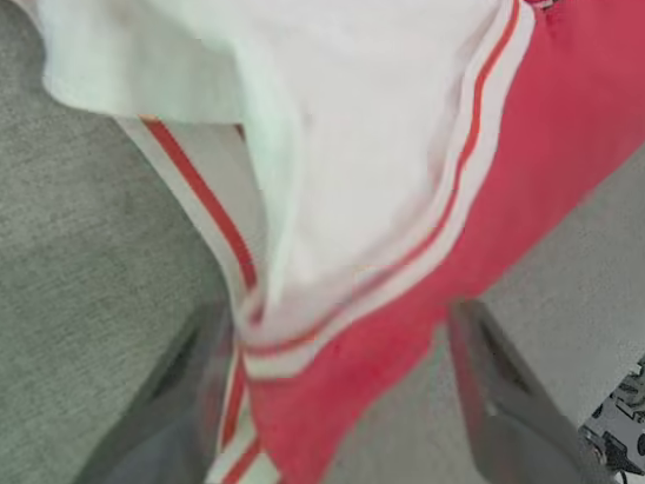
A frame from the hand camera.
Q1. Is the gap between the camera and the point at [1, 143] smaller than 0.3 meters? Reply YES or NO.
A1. YES

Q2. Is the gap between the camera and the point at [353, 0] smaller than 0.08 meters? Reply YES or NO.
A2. NO

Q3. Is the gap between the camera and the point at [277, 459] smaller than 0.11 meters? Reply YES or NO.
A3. NO

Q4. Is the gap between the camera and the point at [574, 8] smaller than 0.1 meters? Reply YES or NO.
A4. NO

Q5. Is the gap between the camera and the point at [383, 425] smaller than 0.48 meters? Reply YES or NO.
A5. YES

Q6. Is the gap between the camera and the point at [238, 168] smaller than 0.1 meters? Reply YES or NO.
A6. NO

